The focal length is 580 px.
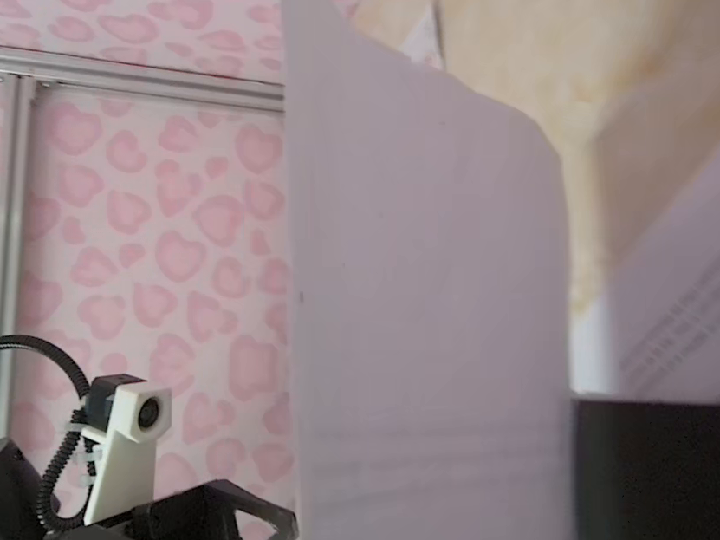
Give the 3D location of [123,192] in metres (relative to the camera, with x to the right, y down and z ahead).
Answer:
(-0.341, -0.102, 0.810)

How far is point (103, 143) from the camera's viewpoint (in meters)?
0.807

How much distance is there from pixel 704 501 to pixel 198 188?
2.490 feet

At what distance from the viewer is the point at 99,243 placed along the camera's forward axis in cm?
79.2

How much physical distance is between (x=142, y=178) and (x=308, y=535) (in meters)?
0.791

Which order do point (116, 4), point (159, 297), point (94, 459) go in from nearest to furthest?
point (94, 459) < point (116, 4) < point (159, 297)

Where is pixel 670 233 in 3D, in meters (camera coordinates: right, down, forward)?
(0.110, -0.012, 0.221)

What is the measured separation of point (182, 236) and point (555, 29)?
645 mm

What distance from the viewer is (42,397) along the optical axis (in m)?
0.741

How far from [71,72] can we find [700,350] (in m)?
0.809

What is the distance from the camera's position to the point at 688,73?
0.219 m

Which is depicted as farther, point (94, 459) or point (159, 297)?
point (159, 297)

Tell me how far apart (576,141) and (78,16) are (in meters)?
0.651

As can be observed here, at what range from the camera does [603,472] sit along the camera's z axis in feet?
0.781

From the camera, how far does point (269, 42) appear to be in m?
0.747

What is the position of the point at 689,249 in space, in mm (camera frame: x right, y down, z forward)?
(113, -6, 213)

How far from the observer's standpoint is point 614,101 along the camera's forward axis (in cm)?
25.3

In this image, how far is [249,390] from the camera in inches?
32.96

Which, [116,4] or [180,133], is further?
[180,133]

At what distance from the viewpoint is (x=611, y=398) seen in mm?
241

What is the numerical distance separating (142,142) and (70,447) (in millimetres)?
551

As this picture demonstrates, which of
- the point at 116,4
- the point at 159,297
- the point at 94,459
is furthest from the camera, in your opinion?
the point at 159,297
